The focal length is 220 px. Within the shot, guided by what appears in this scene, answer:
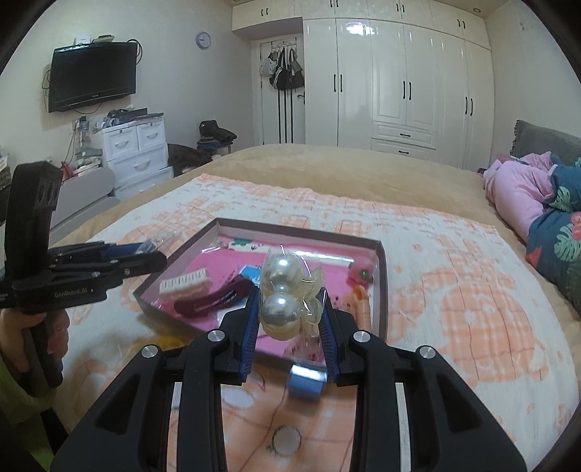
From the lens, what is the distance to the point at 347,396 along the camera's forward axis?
0.559ft

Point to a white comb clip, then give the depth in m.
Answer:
[183,285], 0.255 m

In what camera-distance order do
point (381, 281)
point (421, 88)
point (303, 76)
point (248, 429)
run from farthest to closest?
point (303, 76) > point (421, 88) > point (381, 281) > point (248, 429)

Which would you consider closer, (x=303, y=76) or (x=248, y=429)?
(x=248, y=429)

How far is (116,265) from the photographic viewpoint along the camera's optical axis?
0.131 metres

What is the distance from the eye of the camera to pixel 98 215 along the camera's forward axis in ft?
1.798

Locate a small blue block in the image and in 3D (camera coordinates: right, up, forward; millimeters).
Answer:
[305,385], at (14, -120, 154)

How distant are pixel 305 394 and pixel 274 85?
3.472 metres

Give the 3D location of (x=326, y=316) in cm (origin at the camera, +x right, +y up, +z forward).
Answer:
(1.7, -3.4, 9.3)

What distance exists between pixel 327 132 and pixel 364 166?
5.493 feet

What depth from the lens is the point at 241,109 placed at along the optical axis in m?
2.783

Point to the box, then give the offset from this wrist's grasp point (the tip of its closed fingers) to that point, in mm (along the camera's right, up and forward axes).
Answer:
(382, 283), offset (121, -21, 138)

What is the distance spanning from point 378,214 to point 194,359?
0.512 m

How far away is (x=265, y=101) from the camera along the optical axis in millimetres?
2917

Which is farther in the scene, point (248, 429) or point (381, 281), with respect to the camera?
point (381, 281)

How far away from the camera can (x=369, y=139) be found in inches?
89.13

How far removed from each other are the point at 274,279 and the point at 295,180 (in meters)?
0.661

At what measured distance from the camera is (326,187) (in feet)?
2.208

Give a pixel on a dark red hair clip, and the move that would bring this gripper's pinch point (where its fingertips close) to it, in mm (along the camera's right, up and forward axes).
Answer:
[214,298], offset (-90, -35, 123)

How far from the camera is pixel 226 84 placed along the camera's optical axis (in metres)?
2.302

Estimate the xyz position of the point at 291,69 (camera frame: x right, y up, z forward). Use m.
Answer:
(0.044, 2.399, 2.481)
